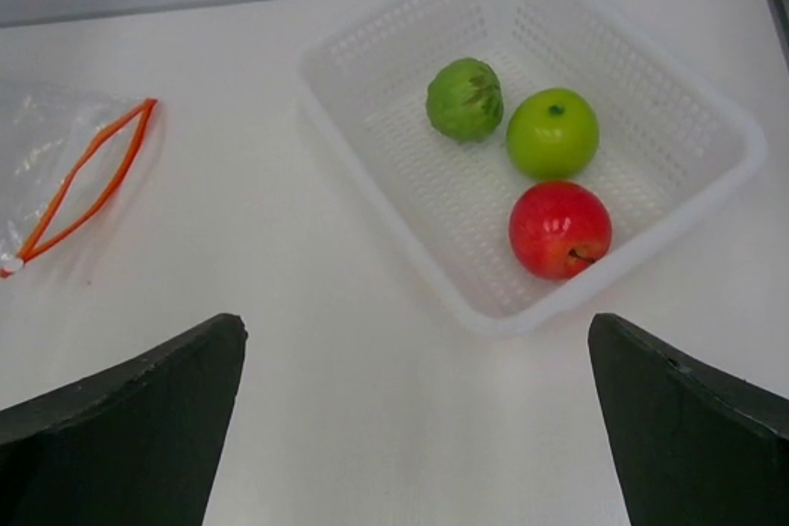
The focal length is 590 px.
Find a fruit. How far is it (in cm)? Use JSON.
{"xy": [560, 225], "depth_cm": 44.3}
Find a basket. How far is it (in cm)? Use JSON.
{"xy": [494, 2], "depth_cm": 60.0}
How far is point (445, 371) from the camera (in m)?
0.483
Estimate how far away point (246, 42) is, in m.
0.710
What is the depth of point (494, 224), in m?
0.534
